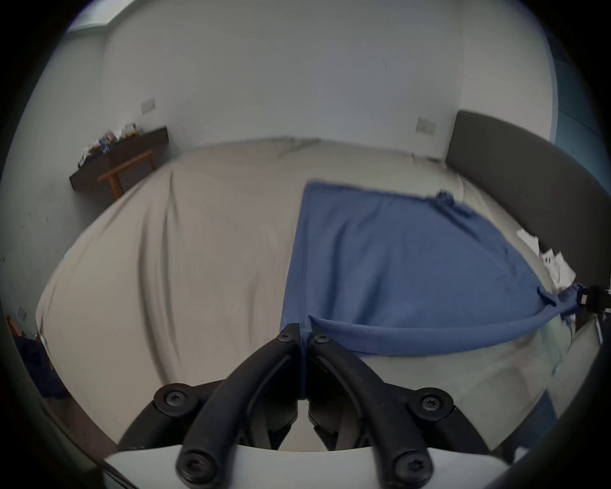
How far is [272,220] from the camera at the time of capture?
0.376 meters

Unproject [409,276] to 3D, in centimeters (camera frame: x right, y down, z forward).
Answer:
(17.3, 5.3, 27.0)

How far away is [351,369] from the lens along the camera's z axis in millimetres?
62

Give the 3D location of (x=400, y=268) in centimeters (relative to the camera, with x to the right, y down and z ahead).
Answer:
(16.3, 4.0, 28.4)

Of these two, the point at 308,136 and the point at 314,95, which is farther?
the point at 308,136

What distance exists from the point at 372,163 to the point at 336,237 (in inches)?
23.97

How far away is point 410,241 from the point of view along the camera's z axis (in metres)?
0.334

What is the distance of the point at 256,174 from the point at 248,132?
2.545ft

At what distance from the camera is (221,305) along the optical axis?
0.224m

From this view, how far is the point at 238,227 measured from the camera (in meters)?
0.354

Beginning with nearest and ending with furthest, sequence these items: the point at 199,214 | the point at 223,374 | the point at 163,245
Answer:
the point at 223,374 → the point at 163,245 → the point at 199,214

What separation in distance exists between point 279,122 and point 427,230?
1136 mm

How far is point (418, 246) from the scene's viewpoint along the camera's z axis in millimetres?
324

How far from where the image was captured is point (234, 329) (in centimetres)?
20.1

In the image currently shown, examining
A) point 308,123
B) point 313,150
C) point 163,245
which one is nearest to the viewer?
point 163,245

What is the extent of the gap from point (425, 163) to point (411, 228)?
92.5 cm

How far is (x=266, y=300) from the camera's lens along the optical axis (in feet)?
0.776

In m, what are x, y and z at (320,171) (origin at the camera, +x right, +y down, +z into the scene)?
(0.052, -0.263, 0.609)

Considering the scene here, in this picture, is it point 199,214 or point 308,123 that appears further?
point 308,123

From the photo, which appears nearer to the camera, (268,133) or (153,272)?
(153,272)

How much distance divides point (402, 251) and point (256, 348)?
0.963ft

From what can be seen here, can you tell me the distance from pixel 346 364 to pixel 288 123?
131.1 cm

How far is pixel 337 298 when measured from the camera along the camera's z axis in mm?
240
